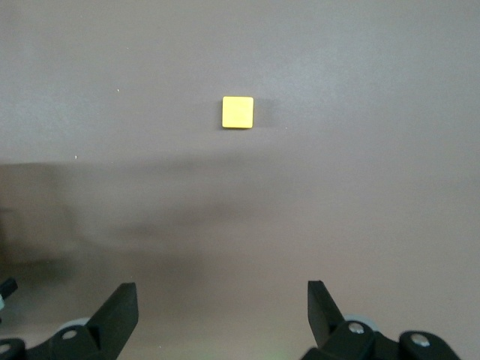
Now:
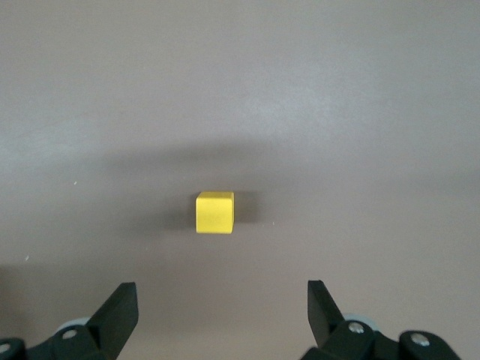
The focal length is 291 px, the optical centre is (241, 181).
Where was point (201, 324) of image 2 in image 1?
[222, 218]
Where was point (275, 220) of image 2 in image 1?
[288, 124]
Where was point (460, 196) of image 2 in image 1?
[448, 105]
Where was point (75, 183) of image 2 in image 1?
[117, 90]
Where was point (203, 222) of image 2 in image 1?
[228, 116]
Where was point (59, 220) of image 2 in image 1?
[103, 123]
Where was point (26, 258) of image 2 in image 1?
[74, 157]
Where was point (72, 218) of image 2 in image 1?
[114, 121]
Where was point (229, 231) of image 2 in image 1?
[250, 126]
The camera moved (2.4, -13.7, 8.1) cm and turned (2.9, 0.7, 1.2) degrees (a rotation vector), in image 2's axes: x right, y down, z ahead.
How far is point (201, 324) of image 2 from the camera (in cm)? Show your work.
Same point in image 1: (222, 218)
Lens distortion: small
Without the rotation = (222, 218) rotated by (-2.9, -0.7, -1.2) degrees = (219, 234)
Disparity in y = 234 - 324 = -90 px
Pixels from centre = 234 - 181 = 53 px
Depth = (focal length * move down - pixels from centre * move ahead) / disparity = (291 * (-13.7) - 53 * 8.1) / (-90) = (-3986.7 - 429.3) / (-90) = -4416 / (-90) = 49.1 cm
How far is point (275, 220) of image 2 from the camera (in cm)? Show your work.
Same point in image 1: (288, 124)
Lens distortion: small
Without the rotation = (288, 124) rotated by (-2.9, -0.7, -1.2) degrees = (283, 138)
Disparity in y = 138 - 220 = -82 px
Pixels from centre = 138 - 181 = -43 px
Depth = (focal length * move down - pixels from centre * move ahead) / disparity = (291 * (-13.7) - (-43) * 8.1) / (-82) = (-3986.7 - (-348.3)) / (-82) = -3638.4 / (-82) = 44.4 cm
